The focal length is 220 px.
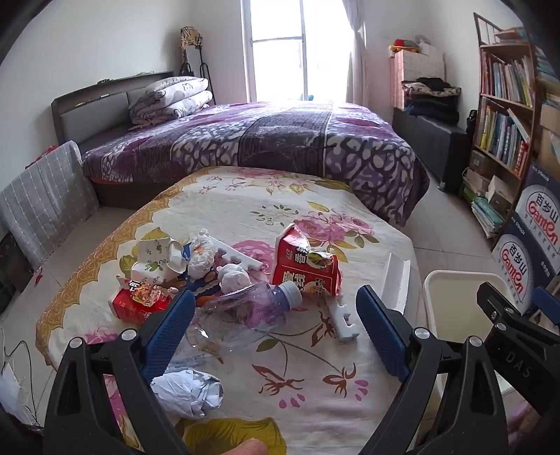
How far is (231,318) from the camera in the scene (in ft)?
0.809

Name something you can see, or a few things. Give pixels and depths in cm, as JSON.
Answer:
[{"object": "purple-patterned bed", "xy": [280, 140], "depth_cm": 59.9}, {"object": "grey cap", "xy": [292, 294], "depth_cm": 22.9}, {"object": "torn red snack bag", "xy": [308, 270], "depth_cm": 24.9}, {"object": "small red carton", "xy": [137, 301], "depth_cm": 21.4}, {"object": "cream floral cloth", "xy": [315, 385], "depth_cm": 17.9}, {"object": "crumpled white paper ball", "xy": [189, 389], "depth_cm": 14.7}]

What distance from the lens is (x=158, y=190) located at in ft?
2.685

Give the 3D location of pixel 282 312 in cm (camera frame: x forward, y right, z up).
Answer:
(23.2, 0.8, -9.0)

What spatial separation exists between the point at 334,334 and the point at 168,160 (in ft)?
2.592

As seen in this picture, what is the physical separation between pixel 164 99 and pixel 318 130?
1410mm

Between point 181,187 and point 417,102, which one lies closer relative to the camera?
point 181,187

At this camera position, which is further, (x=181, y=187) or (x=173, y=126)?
(x=173, y=126)

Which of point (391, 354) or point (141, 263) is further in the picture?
point (141, 263)

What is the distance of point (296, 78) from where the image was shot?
214.8 centimetres

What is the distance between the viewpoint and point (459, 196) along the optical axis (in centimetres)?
96.7

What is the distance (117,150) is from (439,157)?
185.0 centimetres

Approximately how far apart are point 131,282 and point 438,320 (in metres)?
0.427

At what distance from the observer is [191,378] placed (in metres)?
0.158

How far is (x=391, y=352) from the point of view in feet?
0.223

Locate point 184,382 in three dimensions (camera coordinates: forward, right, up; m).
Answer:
(0.152, -0.085, -0.140)

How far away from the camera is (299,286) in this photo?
258mm

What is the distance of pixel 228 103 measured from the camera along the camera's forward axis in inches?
95.76
